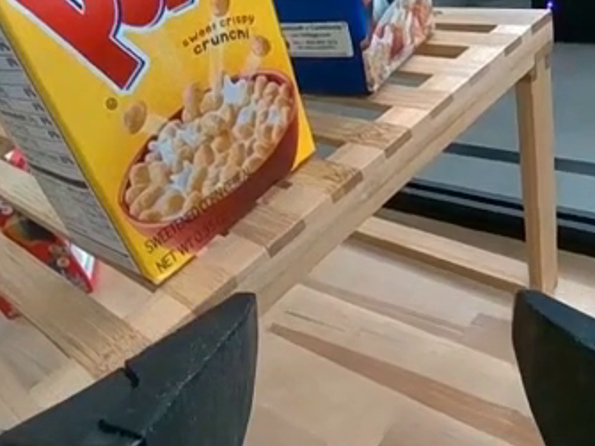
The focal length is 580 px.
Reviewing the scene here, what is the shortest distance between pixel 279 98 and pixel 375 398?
0.195 metres

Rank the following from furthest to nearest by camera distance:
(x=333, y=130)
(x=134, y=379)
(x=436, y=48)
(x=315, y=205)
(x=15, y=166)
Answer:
(x=15, y=166), (x=436, y=48), (x=333, y=130), (x=315, y=205), (x=134, y=379)

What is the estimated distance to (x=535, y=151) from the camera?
272 millimetres

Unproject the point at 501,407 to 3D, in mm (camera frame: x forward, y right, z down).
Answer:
(285, 103, 93)

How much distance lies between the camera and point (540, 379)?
92mm

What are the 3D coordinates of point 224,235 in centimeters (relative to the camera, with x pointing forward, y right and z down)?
(17.6, -2.2, 0.4)

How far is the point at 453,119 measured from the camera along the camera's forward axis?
0.698 ft

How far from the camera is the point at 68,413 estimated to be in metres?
0.064

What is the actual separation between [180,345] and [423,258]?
0.322m

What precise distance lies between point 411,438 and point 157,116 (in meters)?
0.214

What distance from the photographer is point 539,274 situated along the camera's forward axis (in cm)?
31.8

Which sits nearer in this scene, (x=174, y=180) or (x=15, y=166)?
(x=174, y=180)

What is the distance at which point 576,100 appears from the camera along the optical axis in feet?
6.726

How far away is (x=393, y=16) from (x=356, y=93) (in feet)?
0.108

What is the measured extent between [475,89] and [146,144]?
13.1 cm

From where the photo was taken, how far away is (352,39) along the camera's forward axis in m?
0.205

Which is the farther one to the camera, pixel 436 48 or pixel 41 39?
pixel 436 48

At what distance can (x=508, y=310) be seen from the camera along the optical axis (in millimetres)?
333

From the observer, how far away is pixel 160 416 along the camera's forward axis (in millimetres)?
63

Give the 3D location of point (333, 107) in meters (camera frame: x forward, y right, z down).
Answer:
(0.221, 0.014, -0.045)

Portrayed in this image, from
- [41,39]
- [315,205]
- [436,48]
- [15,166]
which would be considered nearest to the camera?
[41,39]

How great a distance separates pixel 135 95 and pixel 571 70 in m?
2.453

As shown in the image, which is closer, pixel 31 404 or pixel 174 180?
pixel 31 404
